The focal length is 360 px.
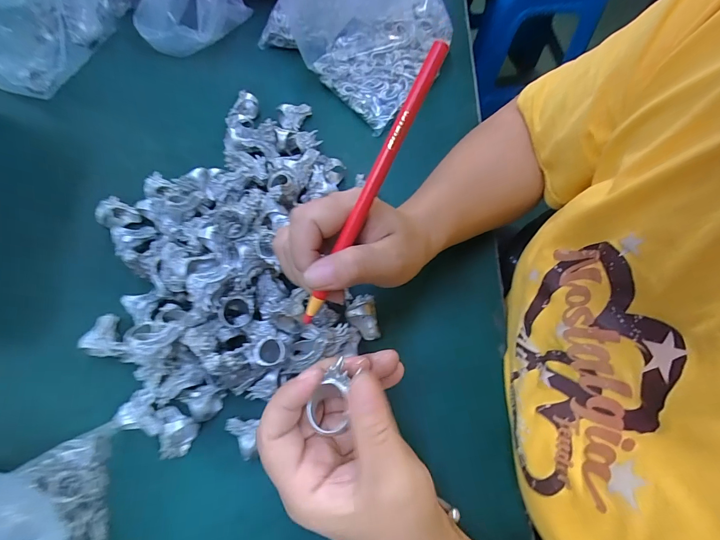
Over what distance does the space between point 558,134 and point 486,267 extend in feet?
0.416

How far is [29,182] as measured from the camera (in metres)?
0.377

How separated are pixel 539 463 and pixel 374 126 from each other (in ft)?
1.121

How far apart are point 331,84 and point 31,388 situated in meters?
0.419

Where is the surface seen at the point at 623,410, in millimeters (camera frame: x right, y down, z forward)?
(139, 74, 189)

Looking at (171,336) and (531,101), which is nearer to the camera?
(171,336)

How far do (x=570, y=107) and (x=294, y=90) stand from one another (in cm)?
30.1

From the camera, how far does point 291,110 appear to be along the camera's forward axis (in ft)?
1.273

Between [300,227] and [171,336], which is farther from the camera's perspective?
[171,336]

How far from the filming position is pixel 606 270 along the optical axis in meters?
0.197

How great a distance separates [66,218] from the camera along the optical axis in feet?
1.183

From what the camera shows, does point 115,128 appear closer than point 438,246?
No

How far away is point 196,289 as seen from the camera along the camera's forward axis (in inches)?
10.86

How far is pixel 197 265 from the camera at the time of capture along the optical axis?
0.302m

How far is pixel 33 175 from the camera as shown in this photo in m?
0.380

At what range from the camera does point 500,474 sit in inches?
11.31

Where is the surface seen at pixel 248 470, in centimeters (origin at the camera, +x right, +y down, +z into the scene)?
(-9.0, 16.1, 28.7)

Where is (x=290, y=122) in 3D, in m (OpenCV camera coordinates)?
(-0.076, -0.162, 0.394)

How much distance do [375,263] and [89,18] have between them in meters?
0.553

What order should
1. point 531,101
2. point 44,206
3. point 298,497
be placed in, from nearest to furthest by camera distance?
point 298,497
point 531,101
point 44,206

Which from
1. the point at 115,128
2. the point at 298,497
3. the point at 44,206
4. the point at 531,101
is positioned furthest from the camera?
the point at 115,128

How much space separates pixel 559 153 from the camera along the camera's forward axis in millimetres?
268

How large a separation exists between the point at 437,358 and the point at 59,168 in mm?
435
